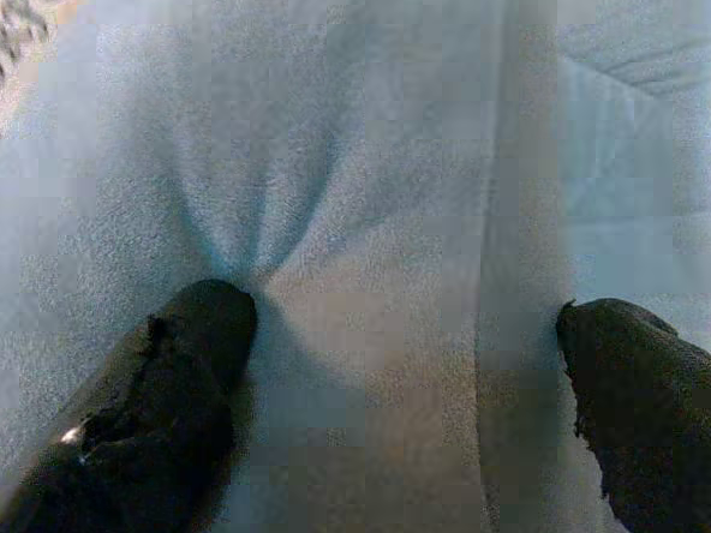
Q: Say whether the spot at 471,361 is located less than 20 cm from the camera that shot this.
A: yes
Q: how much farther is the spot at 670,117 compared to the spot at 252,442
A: 5.5 cm
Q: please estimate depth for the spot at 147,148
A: 9.4 cm
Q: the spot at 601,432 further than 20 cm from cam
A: no
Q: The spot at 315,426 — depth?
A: 8.8 cm
